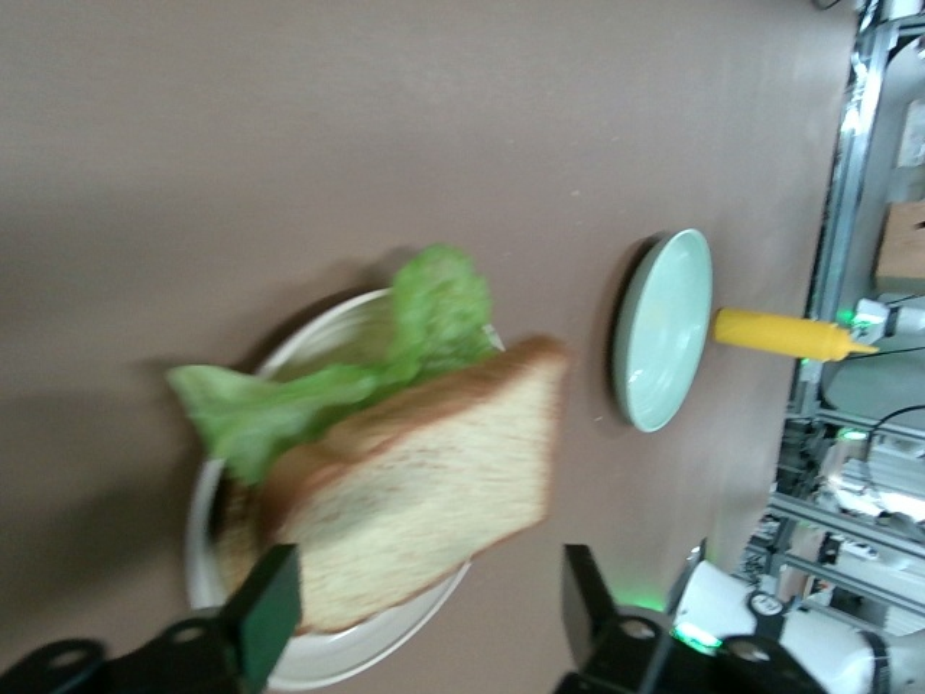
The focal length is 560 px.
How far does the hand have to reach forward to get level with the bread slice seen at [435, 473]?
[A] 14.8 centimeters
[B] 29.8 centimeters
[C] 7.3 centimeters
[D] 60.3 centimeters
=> C
